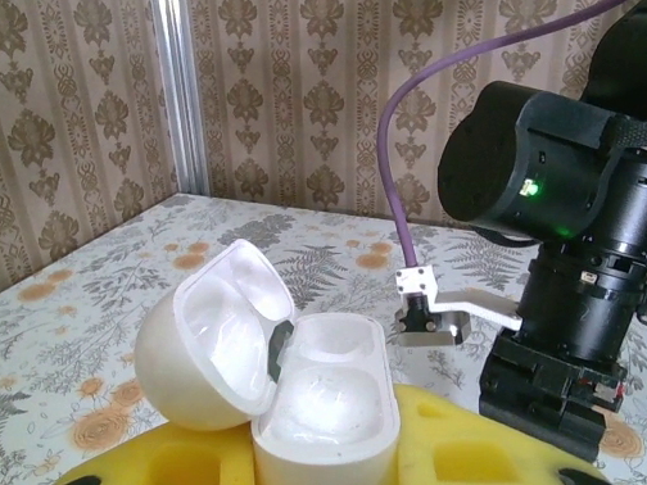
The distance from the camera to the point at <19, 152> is 611 mm.
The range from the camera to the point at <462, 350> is 480 mm.
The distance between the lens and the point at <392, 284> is 593 mm.
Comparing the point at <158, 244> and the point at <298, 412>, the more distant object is the point at <158, 244>.
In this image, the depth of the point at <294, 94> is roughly 795 mm.
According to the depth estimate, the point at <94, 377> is 456 mm from the camera.
